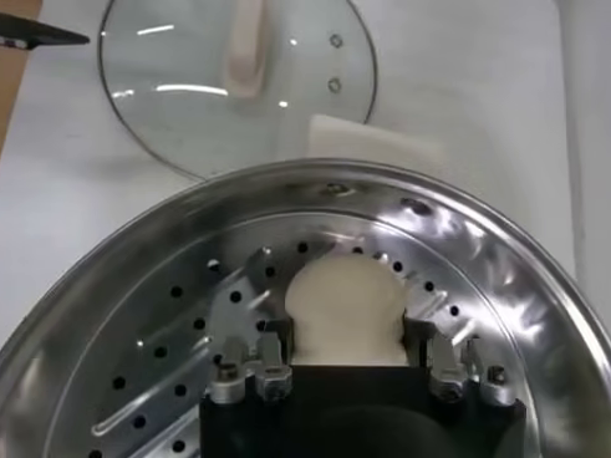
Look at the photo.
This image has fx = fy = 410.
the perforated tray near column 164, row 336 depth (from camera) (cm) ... 22.8
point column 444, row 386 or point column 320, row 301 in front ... point column 444, row 386
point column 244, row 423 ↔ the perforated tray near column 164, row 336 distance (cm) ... 11.1
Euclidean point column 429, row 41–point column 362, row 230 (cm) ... 33.3
